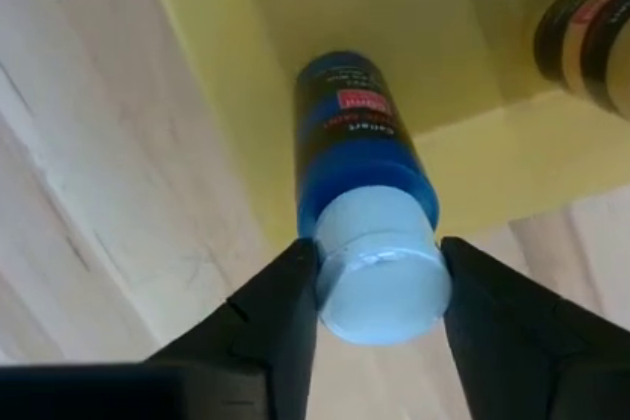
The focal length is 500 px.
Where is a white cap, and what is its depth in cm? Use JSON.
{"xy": [383, 276], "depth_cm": 9.5}
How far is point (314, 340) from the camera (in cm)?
9.4
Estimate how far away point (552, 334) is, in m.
0.067
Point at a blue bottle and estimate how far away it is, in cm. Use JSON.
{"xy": [367, 196], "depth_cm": 10.8}
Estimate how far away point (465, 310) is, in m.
0.091
